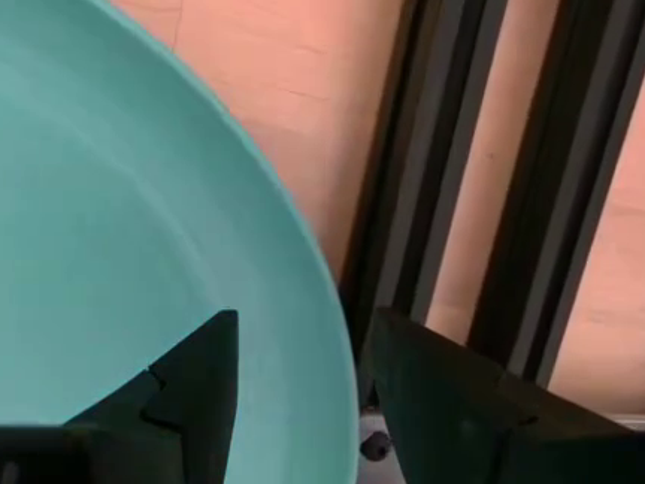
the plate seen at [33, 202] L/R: left
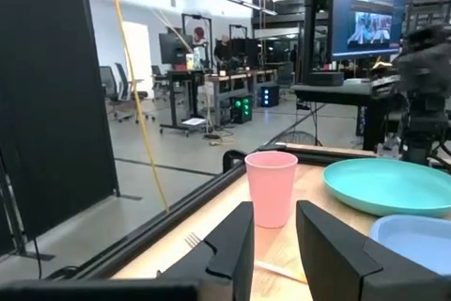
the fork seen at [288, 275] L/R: right
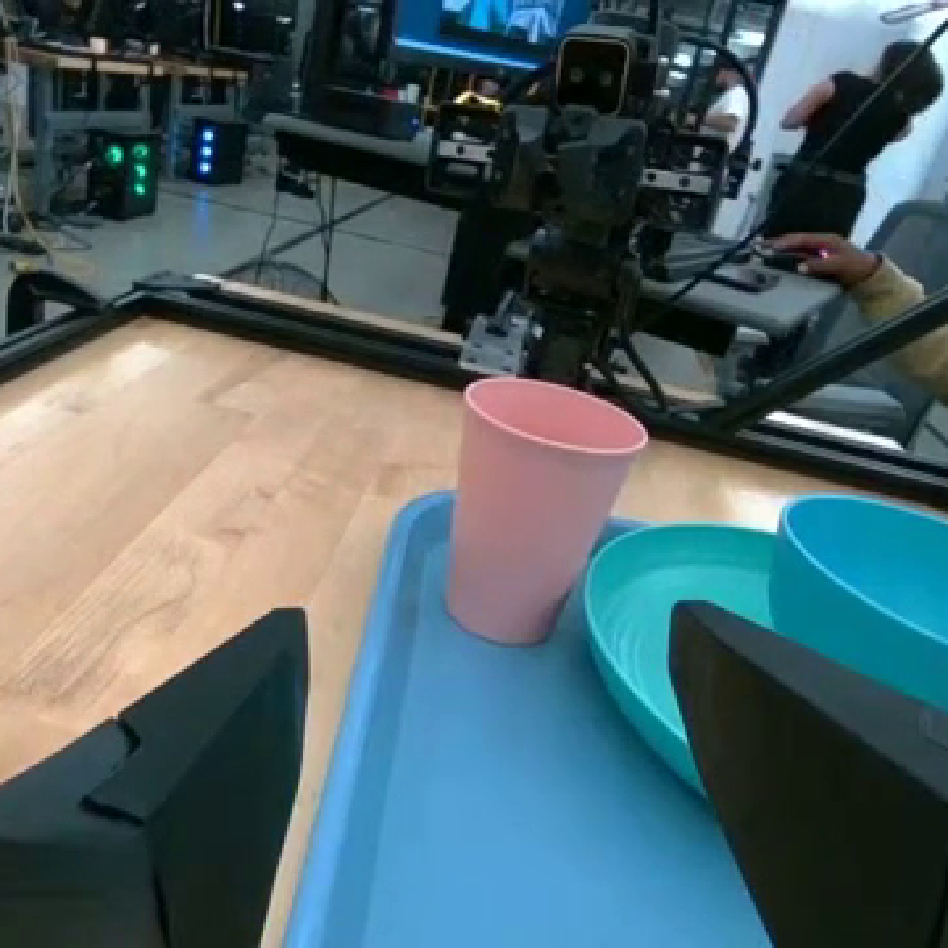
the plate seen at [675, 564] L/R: right
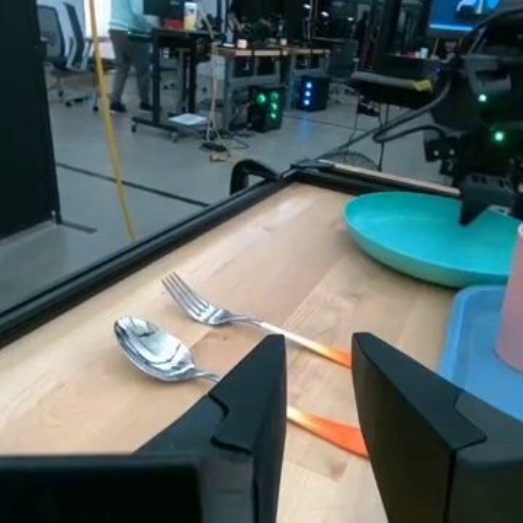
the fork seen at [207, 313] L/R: left
